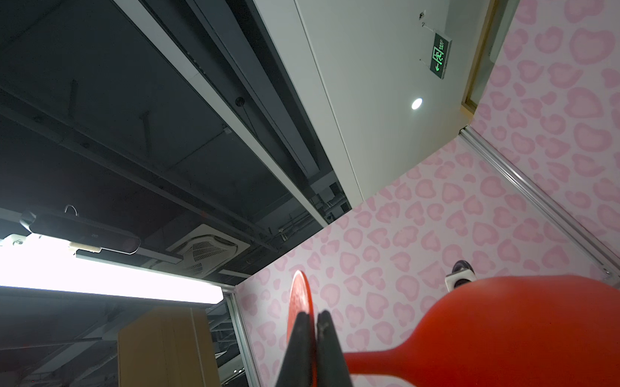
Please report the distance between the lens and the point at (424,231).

about 843 millimetres

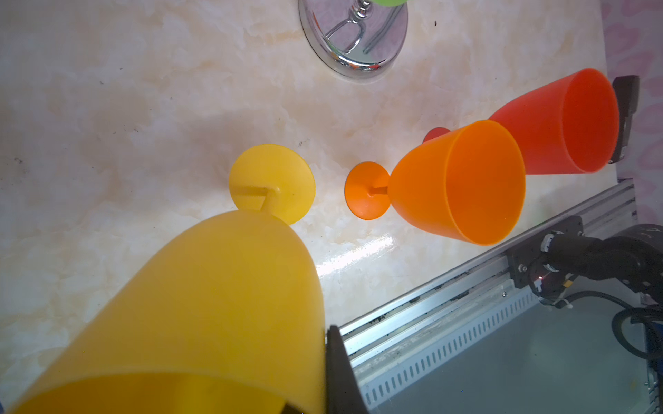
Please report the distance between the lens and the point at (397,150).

about 332 millimetres

